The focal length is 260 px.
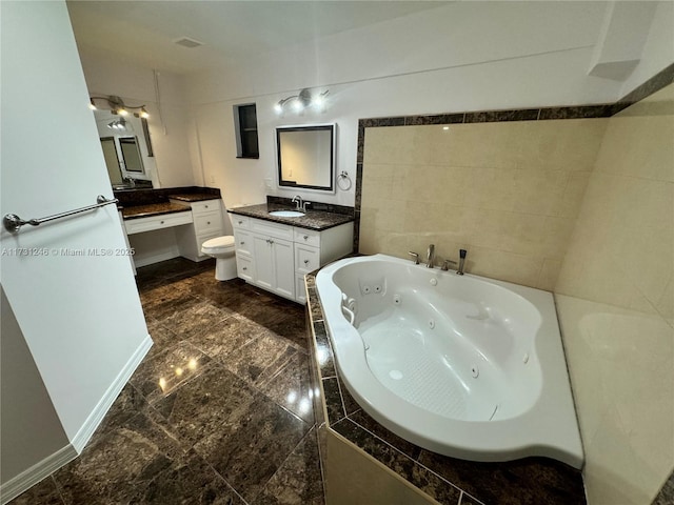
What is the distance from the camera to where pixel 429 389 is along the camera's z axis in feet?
5.00

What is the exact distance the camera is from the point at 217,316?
239cm

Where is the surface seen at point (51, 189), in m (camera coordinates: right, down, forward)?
(-1.31, -0.29, 1.17)

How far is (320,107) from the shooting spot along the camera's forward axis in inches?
94.5

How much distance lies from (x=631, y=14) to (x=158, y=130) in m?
4.18

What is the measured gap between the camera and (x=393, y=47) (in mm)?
1934

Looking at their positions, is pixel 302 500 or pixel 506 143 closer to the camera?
pixel 302 500

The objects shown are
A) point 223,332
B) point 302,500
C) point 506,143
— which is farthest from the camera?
point 223,332

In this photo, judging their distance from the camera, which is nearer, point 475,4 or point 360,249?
point 475,4

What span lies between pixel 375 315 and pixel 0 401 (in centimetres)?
201

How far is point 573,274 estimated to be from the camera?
144cm

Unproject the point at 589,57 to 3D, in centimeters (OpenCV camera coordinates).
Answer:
(140, -108, 142)

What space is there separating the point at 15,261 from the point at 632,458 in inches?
81.2

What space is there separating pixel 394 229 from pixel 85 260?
2.09 m

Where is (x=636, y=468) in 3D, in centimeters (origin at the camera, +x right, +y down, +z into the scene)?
(69, 50, 59)

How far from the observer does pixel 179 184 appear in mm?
3574

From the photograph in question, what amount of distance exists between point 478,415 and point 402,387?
403 millimetres

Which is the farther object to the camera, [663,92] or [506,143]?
[506,143]

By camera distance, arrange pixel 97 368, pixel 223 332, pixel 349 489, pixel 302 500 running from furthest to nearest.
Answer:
pixel 223 332 > pixel 97 368 > pixel 302 500 > pixel 349 489

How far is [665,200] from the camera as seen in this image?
29.9 inches

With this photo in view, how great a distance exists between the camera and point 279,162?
284cm

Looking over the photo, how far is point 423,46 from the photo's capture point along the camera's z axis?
6.00 ft

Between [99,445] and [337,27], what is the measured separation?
311 cm
